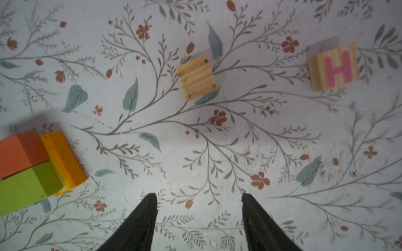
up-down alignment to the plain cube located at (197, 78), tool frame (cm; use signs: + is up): 6.4
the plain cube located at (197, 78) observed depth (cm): 12.4
